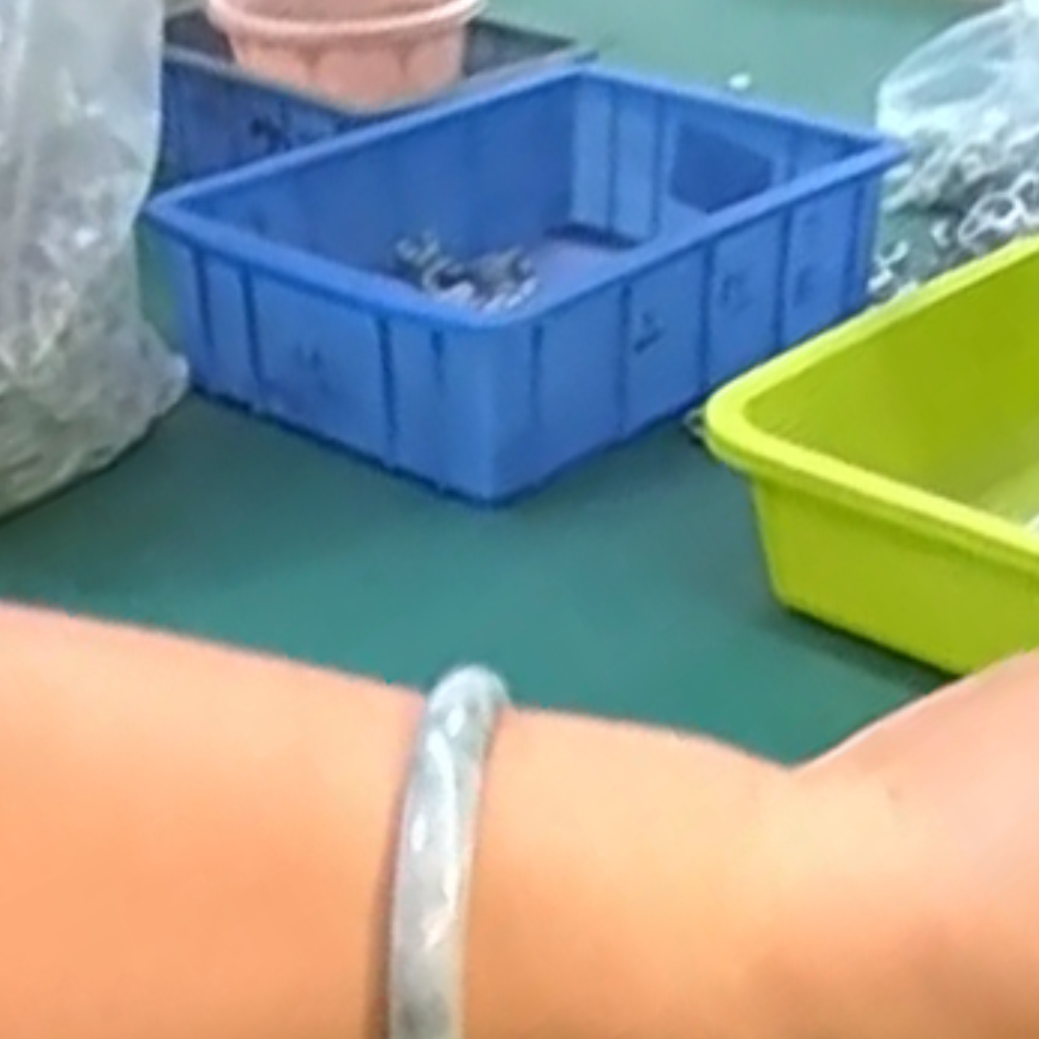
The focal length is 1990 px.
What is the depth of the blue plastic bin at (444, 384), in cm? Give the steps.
Endpoints: (193, 385), (895, 159)
True size ≈ 33.2 cm
Size in pixels = √((895 - 193)² + (385 - 159)²) = 737 px
Depth = focal length · true size / size in pixels = 1990 · 33.2 / 737 = 89.6 cm
